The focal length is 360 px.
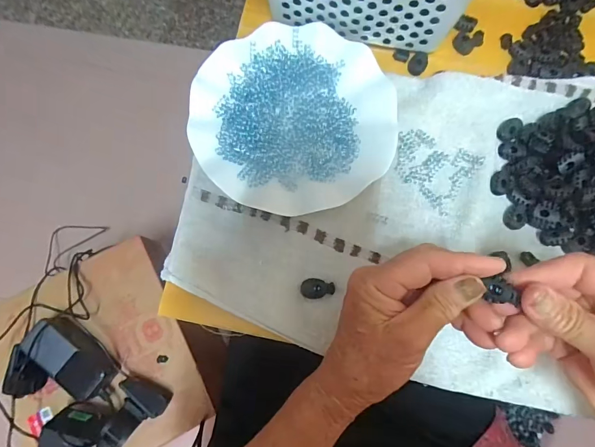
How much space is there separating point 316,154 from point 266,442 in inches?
9.09

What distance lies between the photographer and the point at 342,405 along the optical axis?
23.8cm

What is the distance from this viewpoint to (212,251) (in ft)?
1.017

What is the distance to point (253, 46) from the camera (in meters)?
0.343

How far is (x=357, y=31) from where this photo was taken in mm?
346

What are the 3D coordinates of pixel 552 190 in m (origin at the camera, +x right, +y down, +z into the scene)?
(0.218, -0.028, 0.308)

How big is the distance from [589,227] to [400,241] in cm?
15.6

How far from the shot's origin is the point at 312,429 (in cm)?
24.2

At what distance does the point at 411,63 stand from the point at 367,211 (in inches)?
6.47

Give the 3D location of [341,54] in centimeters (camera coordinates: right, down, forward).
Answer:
(4.2, -16.1, 34.3)

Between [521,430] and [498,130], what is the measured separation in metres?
0.662

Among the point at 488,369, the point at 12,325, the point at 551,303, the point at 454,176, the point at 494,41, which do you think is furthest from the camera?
the point at 12,325

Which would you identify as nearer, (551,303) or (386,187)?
(551,303)

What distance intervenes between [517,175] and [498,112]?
6.3 cm

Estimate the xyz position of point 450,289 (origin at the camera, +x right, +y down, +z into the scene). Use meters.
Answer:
(0.098, 0.042, 0.231)

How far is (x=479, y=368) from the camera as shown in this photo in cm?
29.4

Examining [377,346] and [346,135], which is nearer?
[377,346]

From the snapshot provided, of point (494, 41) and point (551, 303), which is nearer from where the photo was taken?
point (551, 303)

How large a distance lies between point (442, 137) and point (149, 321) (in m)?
0.498

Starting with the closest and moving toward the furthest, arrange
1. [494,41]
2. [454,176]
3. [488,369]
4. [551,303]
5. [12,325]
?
[551,303], [488,369], [454,176], [494,41], [12,325]

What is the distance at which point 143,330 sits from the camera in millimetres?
568

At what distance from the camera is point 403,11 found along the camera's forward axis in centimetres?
31.2

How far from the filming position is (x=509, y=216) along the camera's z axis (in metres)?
0.322
